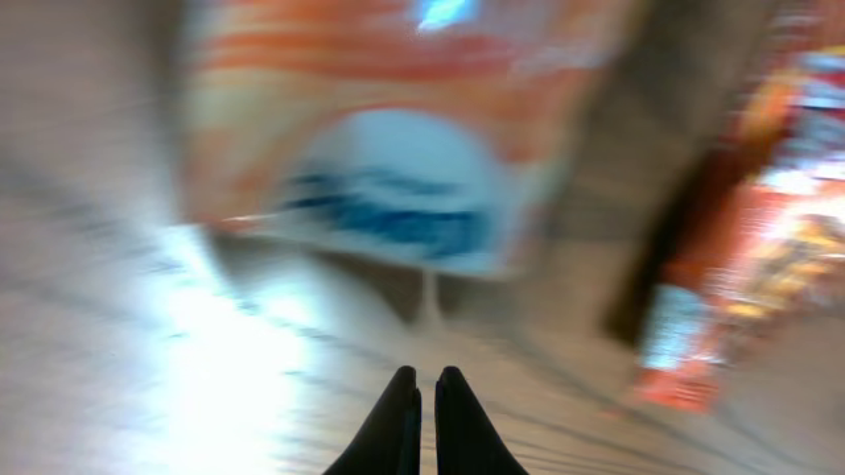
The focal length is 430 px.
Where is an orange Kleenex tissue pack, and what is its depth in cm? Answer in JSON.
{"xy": [383, 111], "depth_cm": 8.3}
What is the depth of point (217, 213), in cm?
8.5
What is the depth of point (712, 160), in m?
0.099
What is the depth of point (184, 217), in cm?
8.4
